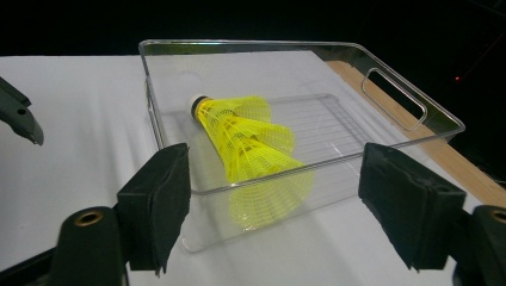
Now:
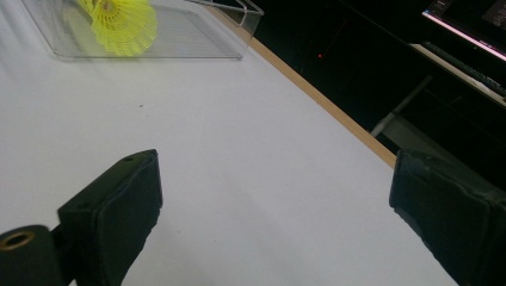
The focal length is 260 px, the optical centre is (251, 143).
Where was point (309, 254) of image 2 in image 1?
out of view
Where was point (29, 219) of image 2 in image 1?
out of view
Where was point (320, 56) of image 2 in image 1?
[458, 79]
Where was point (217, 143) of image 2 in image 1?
out of view
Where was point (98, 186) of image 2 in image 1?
on the gripper
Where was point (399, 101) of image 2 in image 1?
out of view
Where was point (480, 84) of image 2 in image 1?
out of view
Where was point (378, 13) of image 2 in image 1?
out of view
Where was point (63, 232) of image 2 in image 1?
on the gripper
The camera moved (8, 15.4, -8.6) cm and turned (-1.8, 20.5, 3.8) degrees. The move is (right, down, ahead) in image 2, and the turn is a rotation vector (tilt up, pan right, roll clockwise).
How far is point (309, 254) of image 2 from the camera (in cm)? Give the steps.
Match in image 1: out of view, so can't triangulate
Estimated depth ≈ 20.5 cm
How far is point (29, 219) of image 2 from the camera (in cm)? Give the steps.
Match in image 1: out of view, so can't triangulate
Estimated depth ≈ 14.4 cm
